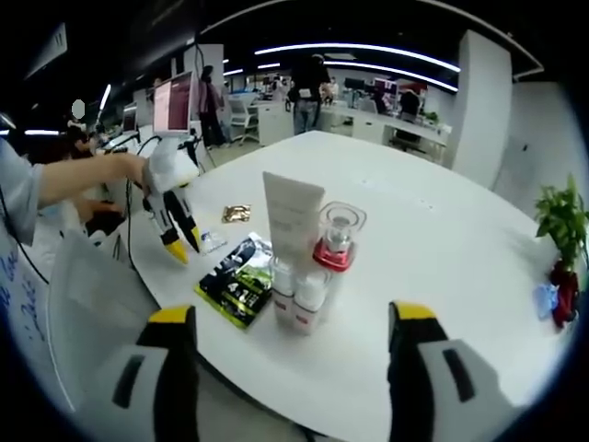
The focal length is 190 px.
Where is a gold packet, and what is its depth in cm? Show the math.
Location: (234, 214)
Opposite edges: (222, 214), (250, 212)
Span in pixels = √((250 - 222)² + (214 - 212)²) = 28 px
Actual span ≈ 6.6 cm
Depth = focal length × actual span / span in pixels = 190 × 6.6 / 28 = 44.8 cm
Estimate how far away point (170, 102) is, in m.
0.510
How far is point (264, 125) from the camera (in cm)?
279.5
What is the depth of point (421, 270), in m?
0.296
